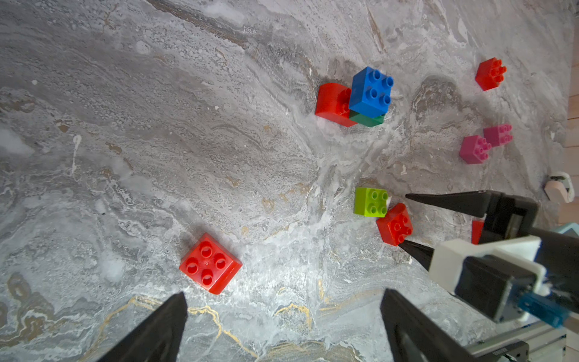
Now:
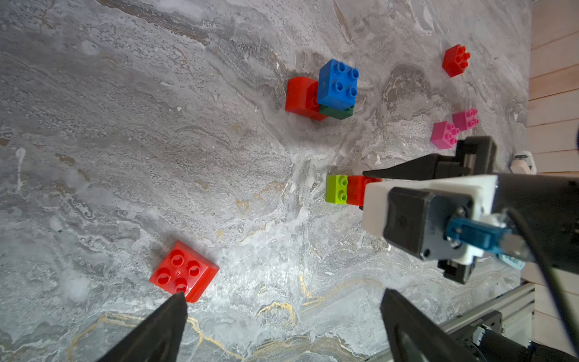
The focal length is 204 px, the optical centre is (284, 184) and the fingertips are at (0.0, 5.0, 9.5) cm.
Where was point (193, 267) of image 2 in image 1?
[220, 259]
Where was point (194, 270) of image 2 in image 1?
[220, 263]
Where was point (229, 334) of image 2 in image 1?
[246, 330]
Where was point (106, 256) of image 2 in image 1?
[141, 241]
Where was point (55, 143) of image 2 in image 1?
[107, 132]
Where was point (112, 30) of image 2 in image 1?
[164, 32]
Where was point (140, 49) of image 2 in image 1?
[186, 50]
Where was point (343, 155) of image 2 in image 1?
[368, 163]
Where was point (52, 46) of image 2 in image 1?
[111, 45]
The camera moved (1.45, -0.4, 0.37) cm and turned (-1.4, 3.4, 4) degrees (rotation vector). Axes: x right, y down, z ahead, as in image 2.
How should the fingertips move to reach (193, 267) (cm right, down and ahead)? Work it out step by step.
Match in image 1: (220, 259)
Lens distortion: small
With the camera's turn undone = (220, 259) rotated by (1.4, -3.4, -4) degrees = (212, 260)
Shift in x = 212 − 193 = 19 px
Pixels from centre = 212 − 284 = -72 px
Depth = (focal length × move right − pixels from centre × move ahead) ÷ shift = (204 × 1.45 − (-72) × 0.37) ÷ 19 = (295.8 − (-26.64)) ÷ 19 = 322.44 ÷ 19 = 17.0 cm
Right of the camera ≈ -7.5 cm
Down from the camera ≈ 6.4 cm
From the fingertips = (right, down, depth) − fingertips = (-7.5, 6.4, 17.0) − (0.0, 5.0, 9.5) = (-7.5, 1.4, 7.5) cm
Between the fingers? no
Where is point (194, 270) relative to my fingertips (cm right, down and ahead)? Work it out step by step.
Match in image 1: (220, 263)
Lens distortion: small
With the camera's turn undone = (220, 263) rotated by (1.4, -3.4, -4) degrees = (213, 264)
Shift in x = 213 − 194 = 19 px
Pixels from centre = 213 − 284 = -71 px
Depth = (focal length × move right − pixels from centre × move ahead) ÷ shift = (204 × 1.45 − (-71) × 0.37) ÷ 19 = (295.8 − (-26.27)) ÷ 19 = 322.07 ÷ 19 = 17.0 cm
Right of the camera ≈ -7.4 cm
Down from the camera ≈ 6.7 cm
From the fingertips = (right, down, depth) − fingertips = (-7.4, 6.7, 17.0) − (0.0, 5.0, 9.5) = (-7.4, 1.7, 7.5) cm
Between the fingers? no
